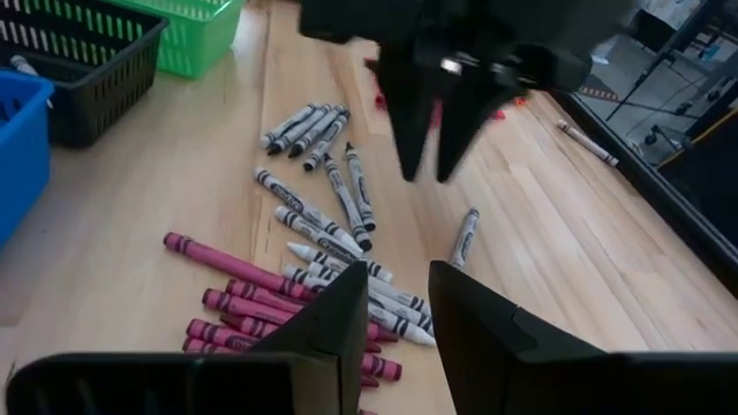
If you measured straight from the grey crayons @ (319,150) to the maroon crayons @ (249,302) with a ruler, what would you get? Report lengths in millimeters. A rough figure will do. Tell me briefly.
Close to 135 millimetres.
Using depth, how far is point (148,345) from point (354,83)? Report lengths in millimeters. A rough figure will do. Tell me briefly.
roughly 307 millimetres
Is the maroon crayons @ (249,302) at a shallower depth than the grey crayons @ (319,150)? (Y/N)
Y.
